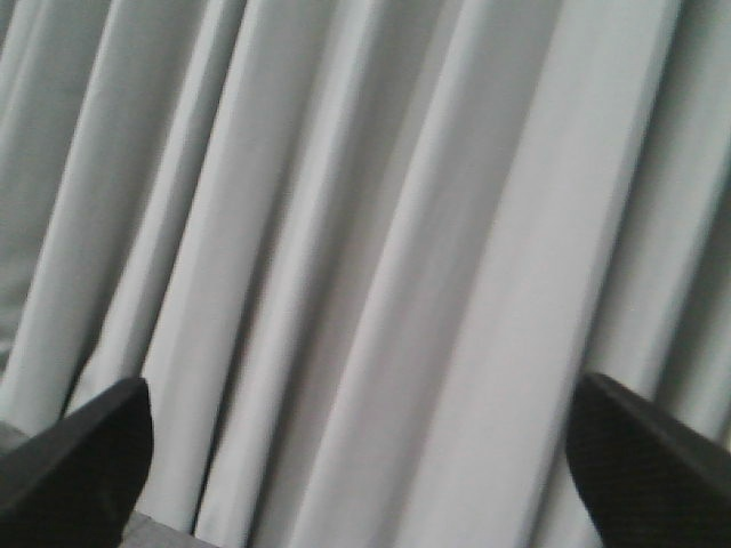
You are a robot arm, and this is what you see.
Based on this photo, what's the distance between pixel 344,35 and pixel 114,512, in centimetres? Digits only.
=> 58.3
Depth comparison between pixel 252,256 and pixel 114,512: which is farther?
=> pixel 252,256
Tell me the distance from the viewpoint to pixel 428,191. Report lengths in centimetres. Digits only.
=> 58.0
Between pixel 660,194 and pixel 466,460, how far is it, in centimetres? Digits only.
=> 33.8
